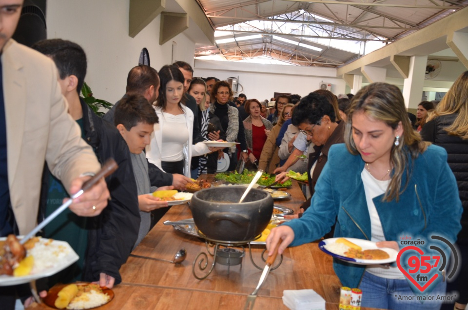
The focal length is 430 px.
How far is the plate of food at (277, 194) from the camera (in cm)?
301.8
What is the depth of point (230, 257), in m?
1.729
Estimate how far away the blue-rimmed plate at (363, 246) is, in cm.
147.2
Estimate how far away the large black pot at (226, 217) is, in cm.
140.9
